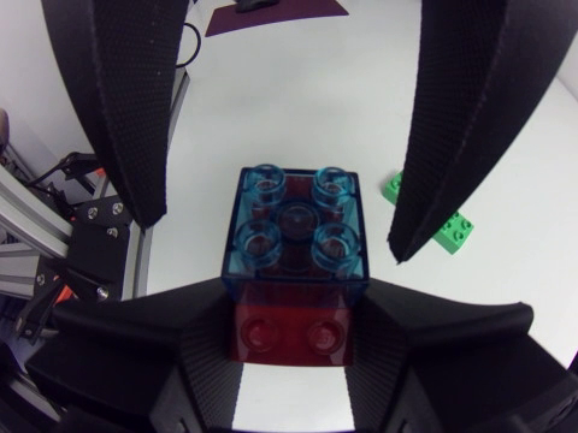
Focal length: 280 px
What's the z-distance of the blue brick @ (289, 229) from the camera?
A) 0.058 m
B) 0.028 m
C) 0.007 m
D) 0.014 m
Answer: A
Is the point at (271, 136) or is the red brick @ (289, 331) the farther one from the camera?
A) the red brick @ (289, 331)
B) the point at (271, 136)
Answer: B
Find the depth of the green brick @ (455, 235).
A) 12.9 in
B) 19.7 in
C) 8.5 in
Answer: C
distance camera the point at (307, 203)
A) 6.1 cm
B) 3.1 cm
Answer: A
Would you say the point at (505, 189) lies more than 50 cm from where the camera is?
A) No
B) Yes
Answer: A
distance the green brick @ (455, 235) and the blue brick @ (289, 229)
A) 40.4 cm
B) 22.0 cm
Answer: B
